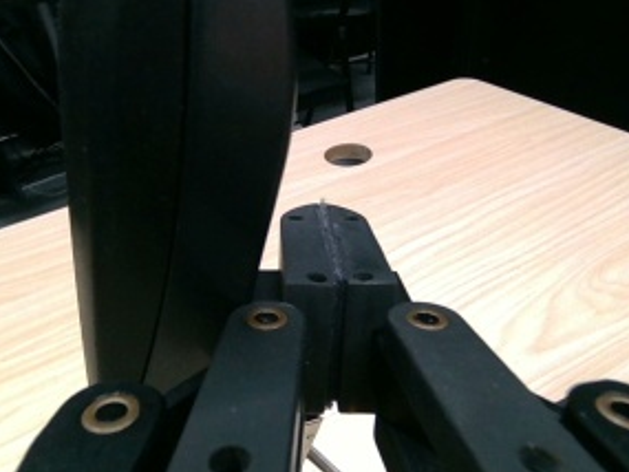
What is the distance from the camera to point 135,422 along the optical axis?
0.180 feet

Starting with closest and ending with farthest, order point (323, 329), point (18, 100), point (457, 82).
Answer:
1. point (323, 329)
2. point (457, 82)
3. point (18, 100)

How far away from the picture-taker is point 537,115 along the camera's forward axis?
553 millimetres

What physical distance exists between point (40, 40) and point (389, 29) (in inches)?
44.67

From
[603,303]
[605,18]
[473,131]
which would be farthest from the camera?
[605,18]

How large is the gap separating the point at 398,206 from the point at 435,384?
37.4 centimetres

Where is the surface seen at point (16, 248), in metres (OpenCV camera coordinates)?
(-0.264, 0.011, 0.406)

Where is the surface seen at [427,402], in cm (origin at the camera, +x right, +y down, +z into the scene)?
(1.4, 2.1, 6.1)

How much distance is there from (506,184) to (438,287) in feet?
0.516

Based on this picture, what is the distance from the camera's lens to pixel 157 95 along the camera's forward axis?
6.5cm

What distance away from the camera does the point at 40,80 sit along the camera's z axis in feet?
5.290

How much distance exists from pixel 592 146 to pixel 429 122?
0.164 meters

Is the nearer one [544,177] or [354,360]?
[354,360]

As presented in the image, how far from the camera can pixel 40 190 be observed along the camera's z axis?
5.478 feet

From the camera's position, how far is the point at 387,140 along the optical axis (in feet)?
1.727

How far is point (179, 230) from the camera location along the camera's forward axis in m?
0.074

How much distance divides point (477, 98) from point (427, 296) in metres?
0.359

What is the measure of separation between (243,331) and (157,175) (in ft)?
0.088

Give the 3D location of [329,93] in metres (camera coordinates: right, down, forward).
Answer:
(0.038, -0.368, 1.249)

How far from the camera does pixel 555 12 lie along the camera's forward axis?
3.563 feet

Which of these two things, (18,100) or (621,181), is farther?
(18,100)

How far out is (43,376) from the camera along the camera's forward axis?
0.297 m

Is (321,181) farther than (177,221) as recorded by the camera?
Yes
